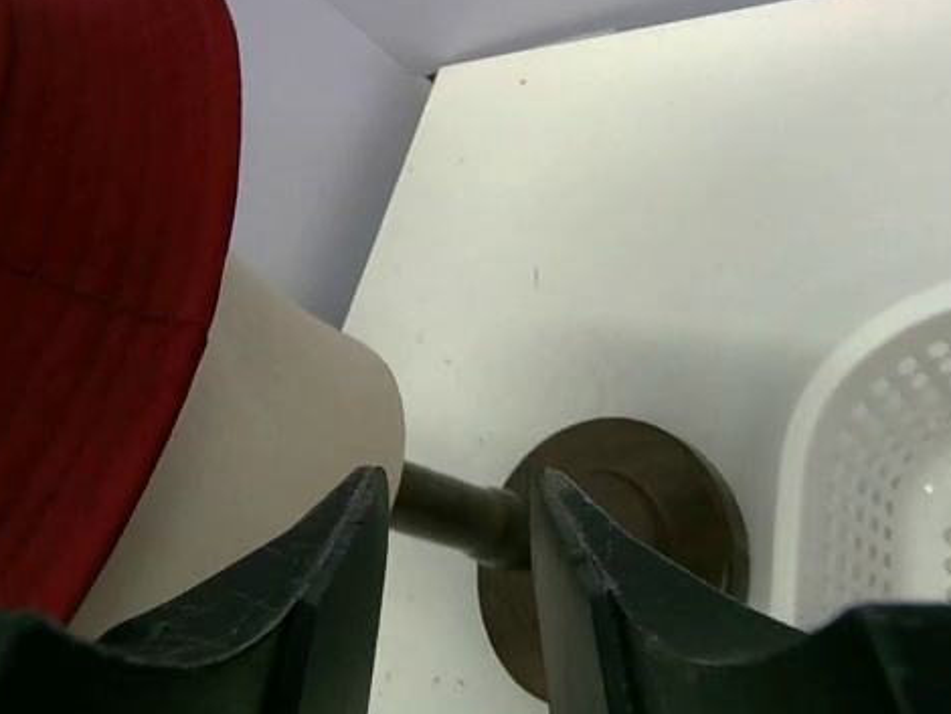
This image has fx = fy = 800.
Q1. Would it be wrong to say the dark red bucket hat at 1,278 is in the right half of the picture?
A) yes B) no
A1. A

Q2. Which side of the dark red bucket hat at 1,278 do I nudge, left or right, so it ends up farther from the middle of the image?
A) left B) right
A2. B

